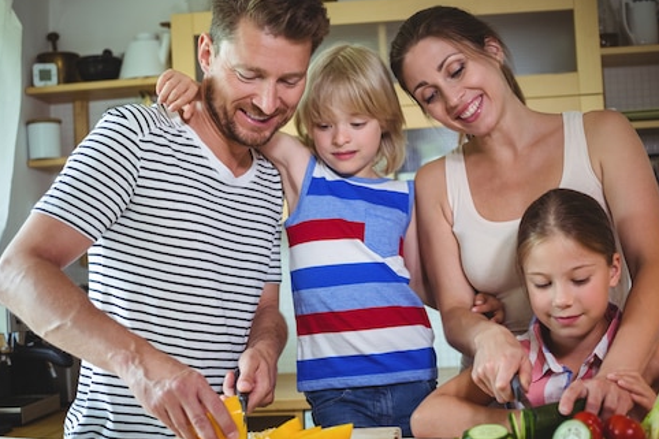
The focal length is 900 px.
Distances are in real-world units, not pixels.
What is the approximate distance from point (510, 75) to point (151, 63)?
2.28m

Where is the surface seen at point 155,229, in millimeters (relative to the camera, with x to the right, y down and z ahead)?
(-313, 17, 1611)

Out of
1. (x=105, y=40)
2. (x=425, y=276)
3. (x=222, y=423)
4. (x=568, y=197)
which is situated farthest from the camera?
(x=105, y=40)

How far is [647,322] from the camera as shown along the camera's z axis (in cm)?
145

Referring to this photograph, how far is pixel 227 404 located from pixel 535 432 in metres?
0.42

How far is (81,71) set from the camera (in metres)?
3.91

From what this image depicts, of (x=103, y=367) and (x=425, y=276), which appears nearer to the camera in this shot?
(x=103, y=367)

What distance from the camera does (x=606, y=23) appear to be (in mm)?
3771

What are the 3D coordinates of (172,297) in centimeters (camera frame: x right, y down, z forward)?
(-28, 14, 161)

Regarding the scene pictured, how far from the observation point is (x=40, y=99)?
4.00 metres

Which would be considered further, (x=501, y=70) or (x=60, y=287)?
(x=501, y=70)

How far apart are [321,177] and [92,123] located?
2.48m

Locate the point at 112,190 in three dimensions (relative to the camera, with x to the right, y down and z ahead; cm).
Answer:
(-37, -5, 152)

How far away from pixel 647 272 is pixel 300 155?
29.0 inches

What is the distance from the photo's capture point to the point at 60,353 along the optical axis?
285cm

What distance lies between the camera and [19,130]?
3.83 metres

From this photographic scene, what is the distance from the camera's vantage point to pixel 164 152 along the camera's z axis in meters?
1.64

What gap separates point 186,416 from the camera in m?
1.20

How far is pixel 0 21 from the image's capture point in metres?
3.31

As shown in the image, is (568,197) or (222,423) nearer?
(222,423)

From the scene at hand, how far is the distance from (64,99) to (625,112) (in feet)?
7.90

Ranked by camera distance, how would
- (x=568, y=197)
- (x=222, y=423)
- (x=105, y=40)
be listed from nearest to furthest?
1. (x=222, y=423)
2. (x=568, y=197)
3. (x=105, y=40)

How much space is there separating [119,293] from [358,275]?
48 centimetres
